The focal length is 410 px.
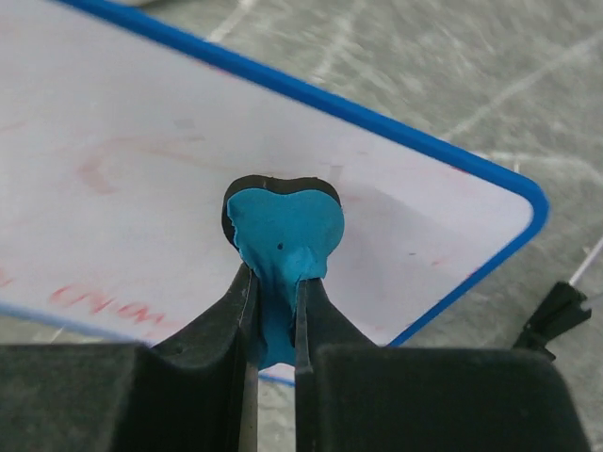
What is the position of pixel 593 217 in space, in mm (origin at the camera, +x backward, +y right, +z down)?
(-298, 214, -7)

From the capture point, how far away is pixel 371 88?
32.9 centimetres

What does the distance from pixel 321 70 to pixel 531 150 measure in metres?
0.18

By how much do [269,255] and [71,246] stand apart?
5.08 inches

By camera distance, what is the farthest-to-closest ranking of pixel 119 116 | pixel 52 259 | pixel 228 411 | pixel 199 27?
pixel 199 27, pixel 52 259, pixel 119 116, pixel 228 411

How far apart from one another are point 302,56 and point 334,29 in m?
0.04

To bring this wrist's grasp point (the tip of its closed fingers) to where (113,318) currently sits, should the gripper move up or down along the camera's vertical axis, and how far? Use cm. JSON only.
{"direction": "down", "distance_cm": 3.6}

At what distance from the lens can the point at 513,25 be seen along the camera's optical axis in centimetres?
32.3

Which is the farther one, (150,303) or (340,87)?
(340,87)

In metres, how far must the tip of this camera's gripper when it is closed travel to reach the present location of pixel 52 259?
0.14

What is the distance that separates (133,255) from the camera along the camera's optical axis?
201 mm

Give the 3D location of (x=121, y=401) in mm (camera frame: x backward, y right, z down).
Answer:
(-36, -16, 16)

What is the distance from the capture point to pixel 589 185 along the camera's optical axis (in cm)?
30.1

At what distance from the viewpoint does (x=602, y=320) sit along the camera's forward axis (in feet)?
0.95

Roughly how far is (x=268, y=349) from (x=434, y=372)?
99 millimetres

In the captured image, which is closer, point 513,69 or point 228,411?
point 228,411

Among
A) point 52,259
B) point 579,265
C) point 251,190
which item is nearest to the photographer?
point 251,190

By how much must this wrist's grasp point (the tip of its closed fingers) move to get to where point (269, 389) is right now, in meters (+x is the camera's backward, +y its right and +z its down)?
(-0.159, -0.017, 0.105)

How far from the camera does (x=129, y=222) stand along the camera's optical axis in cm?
18.8

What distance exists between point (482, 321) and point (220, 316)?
256mm

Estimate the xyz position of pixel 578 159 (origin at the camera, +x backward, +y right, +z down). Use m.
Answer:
(-0.305, 0.207, -0.050)

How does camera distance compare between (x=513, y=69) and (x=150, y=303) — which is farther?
(x=513, y=69)

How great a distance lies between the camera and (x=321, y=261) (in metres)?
0.13

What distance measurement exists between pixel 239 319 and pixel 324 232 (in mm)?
42

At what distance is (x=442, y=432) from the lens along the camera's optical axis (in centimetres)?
3.1

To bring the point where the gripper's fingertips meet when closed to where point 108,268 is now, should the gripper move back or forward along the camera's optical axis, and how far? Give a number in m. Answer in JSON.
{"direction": "forward", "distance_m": 0.060}

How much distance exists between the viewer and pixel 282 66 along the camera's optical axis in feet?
1.12
